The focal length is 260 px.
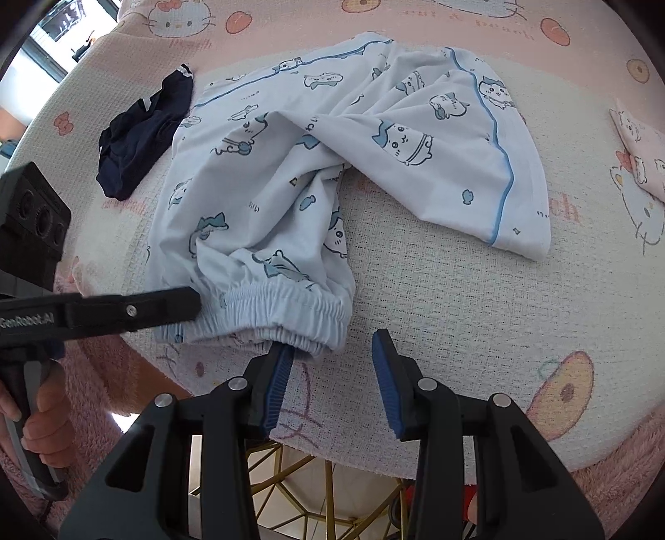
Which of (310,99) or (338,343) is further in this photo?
(310,99)

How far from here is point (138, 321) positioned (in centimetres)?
9.5

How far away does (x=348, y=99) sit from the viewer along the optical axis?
16.7 cm

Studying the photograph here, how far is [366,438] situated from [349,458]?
2.0cm

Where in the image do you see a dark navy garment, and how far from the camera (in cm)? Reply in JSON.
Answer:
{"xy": [146, 133], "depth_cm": 22.3}

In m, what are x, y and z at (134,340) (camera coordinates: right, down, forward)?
(-0.189, 0.060, 0.185)

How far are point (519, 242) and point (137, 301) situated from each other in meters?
0.20

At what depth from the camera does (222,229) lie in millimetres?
140

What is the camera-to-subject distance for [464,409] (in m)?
0.07

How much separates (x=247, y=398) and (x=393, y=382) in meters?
0.05

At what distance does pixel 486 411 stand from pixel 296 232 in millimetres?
116

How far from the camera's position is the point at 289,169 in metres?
0.14

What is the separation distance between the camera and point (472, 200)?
0.13 meters

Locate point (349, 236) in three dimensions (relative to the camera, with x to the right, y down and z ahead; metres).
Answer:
(0.011, -0.024, 0.149)

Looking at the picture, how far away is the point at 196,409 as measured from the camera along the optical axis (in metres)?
0.06

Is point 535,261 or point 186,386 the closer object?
point 535,261

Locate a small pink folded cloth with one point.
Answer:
[640,146]

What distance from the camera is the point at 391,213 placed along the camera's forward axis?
146mm
